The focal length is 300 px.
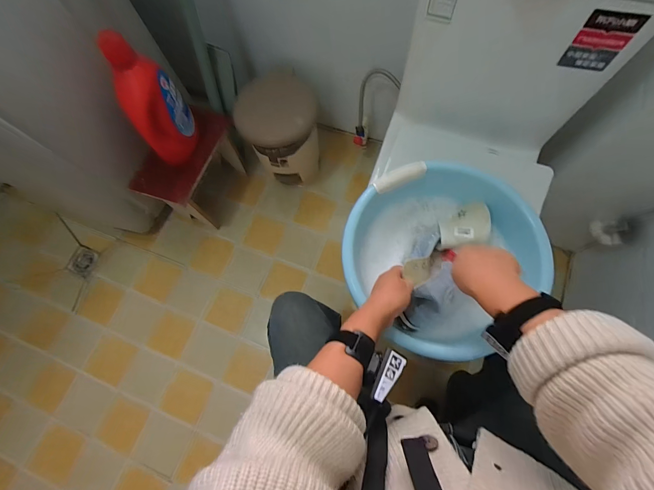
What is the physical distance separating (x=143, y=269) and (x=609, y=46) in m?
1.52

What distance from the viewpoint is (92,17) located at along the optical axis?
0.74m

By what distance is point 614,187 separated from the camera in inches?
32.90

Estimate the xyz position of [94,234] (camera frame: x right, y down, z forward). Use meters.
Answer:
(-0.934, -0.041, 1.206)

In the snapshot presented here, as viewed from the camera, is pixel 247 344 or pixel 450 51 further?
pixel 247 344

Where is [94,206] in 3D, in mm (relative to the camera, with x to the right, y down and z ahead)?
(-887, -148, 1145)

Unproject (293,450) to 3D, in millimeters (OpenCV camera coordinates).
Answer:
(-32, 195, 286)

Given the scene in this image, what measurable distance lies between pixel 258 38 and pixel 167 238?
2.748ft

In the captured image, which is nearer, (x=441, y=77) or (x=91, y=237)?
(x=441, y=77)

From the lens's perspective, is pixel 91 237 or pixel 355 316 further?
pixel 91 237

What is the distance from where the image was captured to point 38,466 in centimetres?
106.5

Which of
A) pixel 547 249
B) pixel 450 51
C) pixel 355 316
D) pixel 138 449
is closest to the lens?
pixel 355 316

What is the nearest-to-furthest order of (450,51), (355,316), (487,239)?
1. (355,316)
2. (487,239)
3. (450,51)

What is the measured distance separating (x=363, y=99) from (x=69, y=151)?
3.006ft

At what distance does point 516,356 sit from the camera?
314 mm

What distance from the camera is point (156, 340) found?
111.3cm

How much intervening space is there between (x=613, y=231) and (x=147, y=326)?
65.45 inches

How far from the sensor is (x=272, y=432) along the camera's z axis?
294 millimetres

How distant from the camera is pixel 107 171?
97.8cm

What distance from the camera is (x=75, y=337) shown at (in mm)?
1162

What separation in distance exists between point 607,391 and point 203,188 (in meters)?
1.32

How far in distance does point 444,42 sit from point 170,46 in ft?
2.75

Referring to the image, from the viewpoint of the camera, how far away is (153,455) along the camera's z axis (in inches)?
36.92
